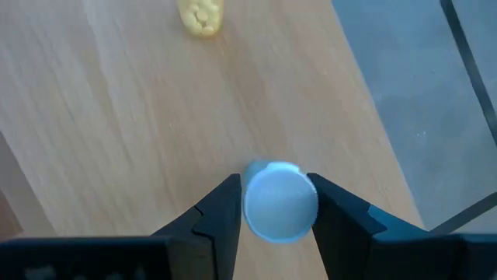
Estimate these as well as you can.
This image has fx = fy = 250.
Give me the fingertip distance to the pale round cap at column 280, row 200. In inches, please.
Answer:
The gap between the jaw tips and the pale round cap at column 280, row 200 is about 0.9 in.
